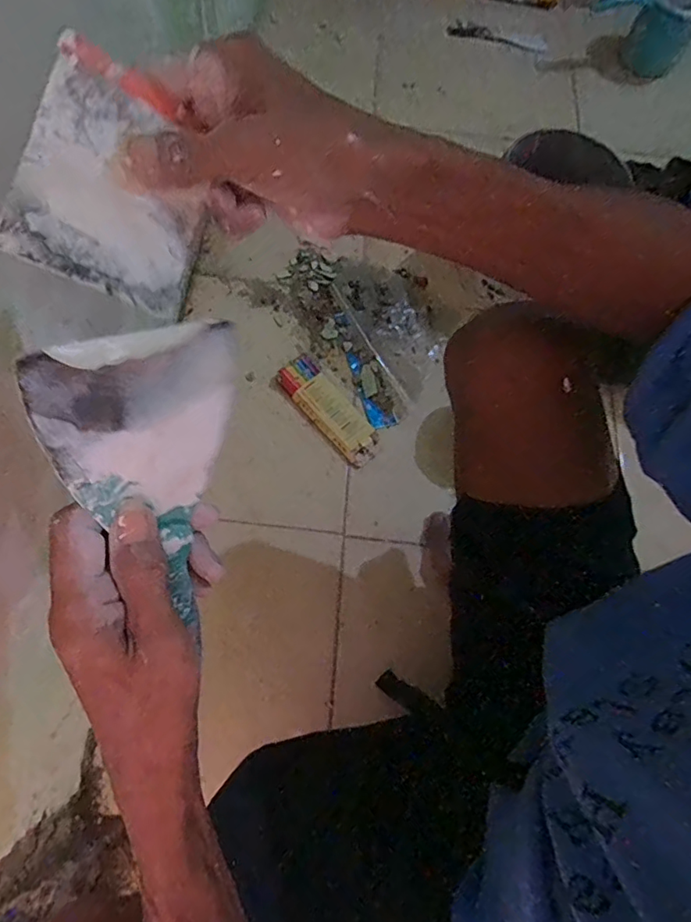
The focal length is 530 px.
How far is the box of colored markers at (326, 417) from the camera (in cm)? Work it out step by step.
Endpoints: (287, 363), (373, 454)
Physical size ~ 18.1 cm
Size in the image = sqrt((373 - 287)**2 + (454 - 363)**2) = 125 px
Distance from the camera = focal length * physical size / size in the image = 530 * 18.1 / 125 = 76.7 cm
